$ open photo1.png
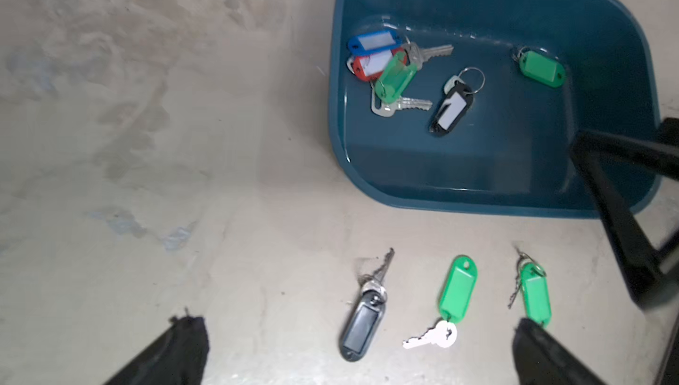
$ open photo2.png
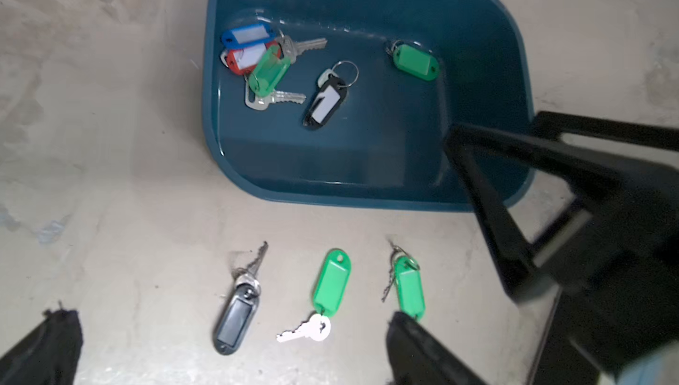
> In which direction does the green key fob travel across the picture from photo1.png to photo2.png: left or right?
Left
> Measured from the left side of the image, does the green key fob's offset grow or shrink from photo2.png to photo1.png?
Grow
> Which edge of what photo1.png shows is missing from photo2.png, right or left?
Left
